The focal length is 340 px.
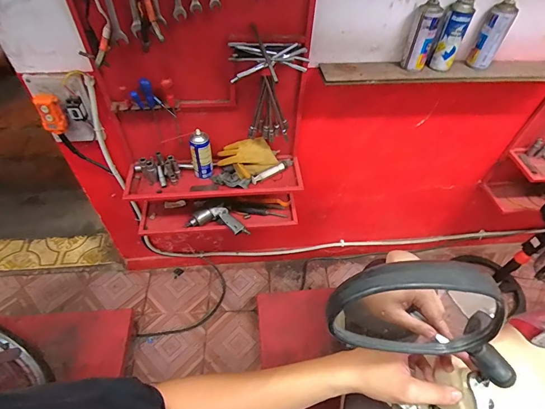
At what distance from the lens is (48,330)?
1370 millimetres

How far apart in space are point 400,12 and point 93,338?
1582 millimetres

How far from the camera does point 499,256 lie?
1796mm

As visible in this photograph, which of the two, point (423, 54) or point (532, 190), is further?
point (532, 190)

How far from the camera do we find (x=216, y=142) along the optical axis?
111.4 centimetres

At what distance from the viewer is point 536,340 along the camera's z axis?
0.421m

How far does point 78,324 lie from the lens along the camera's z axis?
4.572ft

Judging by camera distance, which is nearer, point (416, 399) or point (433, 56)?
point (416, 399)

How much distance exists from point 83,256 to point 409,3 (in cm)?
170.7

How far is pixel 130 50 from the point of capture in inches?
32.18

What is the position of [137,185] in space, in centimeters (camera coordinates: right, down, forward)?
(-44.6, -6.4, 112.3)

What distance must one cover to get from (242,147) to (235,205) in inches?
9.14

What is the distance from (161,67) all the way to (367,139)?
0.717 m

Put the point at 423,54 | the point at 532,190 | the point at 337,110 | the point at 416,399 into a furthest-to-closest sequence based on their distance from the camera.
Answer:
the point at 532,190 > the point at 337,110 > the point at 423,54 > the point at 416,399

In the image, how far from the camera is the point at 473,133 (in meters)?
1.241

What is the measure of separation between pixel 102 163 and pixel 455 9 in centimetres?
112.6

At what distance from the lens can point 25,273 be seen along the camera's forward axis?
162.3 centimetres

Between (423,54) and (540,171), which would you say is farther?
(540,171)

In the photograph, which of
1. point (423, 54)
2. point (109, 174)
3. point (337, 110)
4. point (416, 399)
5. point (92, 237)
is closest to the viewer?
point (416, 399)

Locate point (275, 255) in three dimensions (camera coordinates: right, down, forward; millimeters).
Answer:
(13, 255, 1689)

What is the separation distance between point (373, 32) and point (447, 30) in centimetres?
18.6

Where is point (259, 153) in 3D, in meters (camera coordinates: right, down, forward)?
(-0.042, -0.171, 1.131)

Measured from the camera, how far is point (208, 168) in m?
1.108
